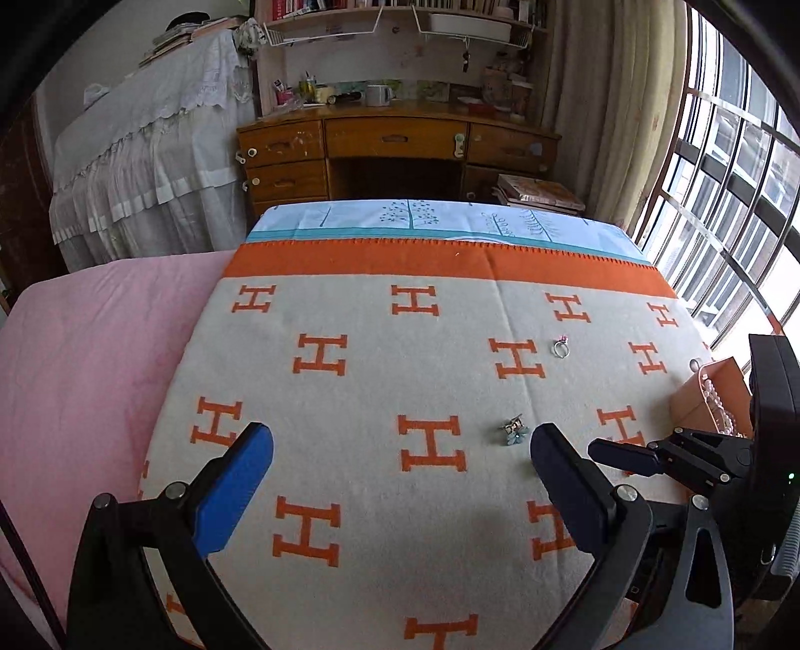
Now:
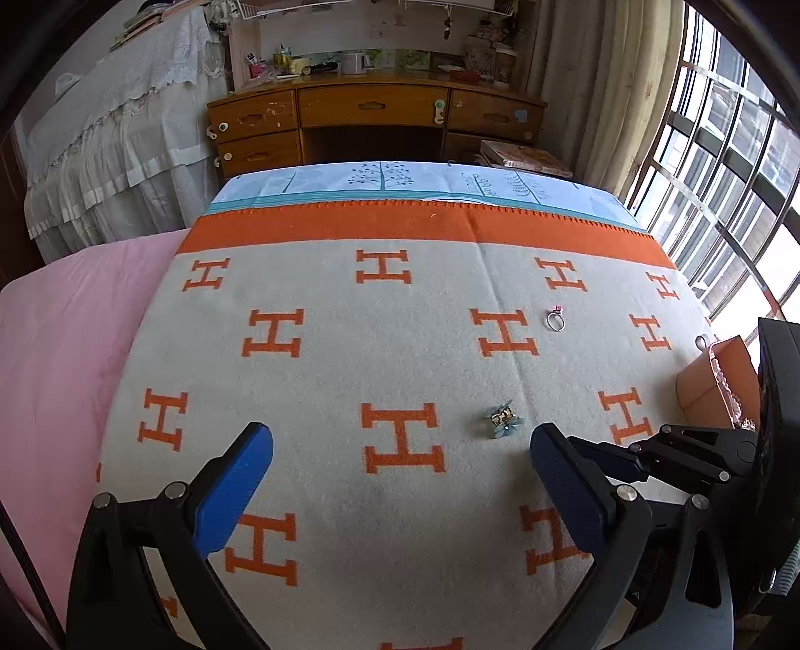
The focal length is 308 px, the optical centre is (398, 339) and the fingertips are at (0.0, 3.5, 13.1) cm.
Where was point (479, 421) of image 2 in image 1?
[494, 430]
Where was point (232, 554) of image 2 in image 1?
[280, 539]
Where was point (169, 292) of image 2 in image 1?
[217, 312]
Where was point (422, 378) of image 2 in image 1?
[448, 395]
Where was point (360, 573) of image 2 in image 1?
[392, 554]
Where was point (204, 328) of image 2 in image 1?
[255, 346]
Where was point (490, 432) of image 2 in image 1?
[503, 440]
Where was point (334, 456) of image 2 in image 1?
[375, 457]
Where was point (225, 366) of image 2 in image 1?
[277, 380]
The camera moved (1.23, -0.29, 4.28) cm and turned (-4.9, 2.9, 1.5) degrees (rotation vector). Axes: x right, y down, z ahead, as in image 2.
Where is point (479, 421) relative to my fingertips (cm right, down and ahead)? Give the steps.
Same point in image 1: (494, 430)
Lens distortion: too large to triangulate
Depth by eye ≈ 18.5 cm
Right of the camera ≈ 5.1 cm
Down from the camera ≈ 5.2 cm
Offset = (right, down, depth) - fingertips = (5.1, 5.2, 18.5) - (0.0, 3.5, 13.1) = (5.1, 1.7, 5.4) cm
If I closed now, would that point be between the fingertips? no
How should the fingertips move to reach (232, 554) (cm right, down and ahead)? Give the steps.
Same point in image 1: (280, 539)
Lens distortion: too large to triangulate
Depth by eye ≈ 12.7 cm
Right of the camera ≈ -9.6 cm
Down from the camera ≈ 12.5 cm
Offset = (right, down, depth) - fingertips = (-9.6, 12.5, 12.7) - (0.0, 3.5, 13.1) = (-9.6, 9.0, -0.4) cm
If I closed now, would that point be between the fingertips? no
